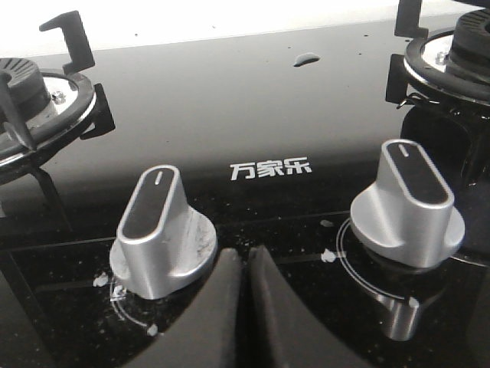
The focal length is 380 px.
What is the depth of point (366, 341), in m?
0.134
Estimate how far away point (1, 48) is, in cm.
51.1
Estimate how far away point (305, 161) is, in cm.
23.2
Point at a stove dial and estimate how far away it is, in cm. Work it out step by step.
Pixel: (406, 218)
Endpoints: (388, 258), (435, 167)
Span in pixels = √((435 - 388)² + (258 - 167)²) = 102 px
Physical span ≈ 4.0 cm
Depth = focal length · physical span / span in pixels = 380 · 4.0 / 102 = 14.9 cm
